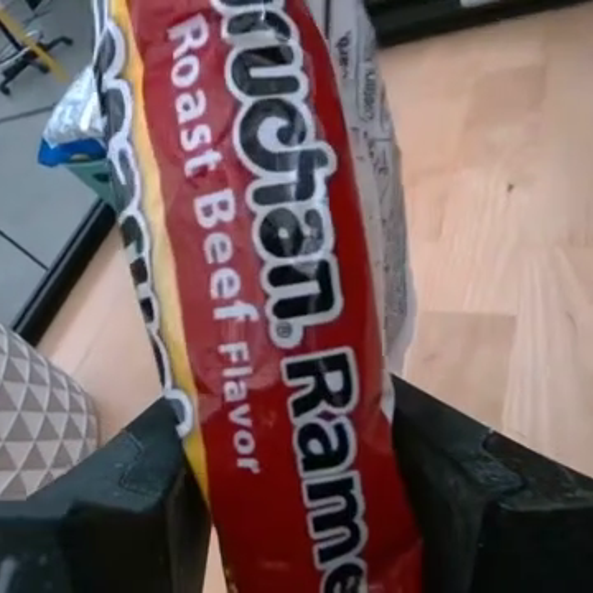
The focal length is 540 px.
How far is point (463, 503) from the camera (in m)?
0.063
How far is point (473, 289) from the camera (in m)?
0.284
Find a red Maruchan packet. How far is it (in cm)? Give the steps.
Location: (231, 147)
Edge pixels: (144, 314), (373, 278)
Apparent size = √((373 - 144)² + (314 - 278)²) = 232 px
Physical size ≈ 2.9 cm
Distance from the camera = focal length · physical size / apparent size = 540 · 2.9 / 232 = 6.8 cm
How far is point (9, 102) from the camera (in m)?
3.925
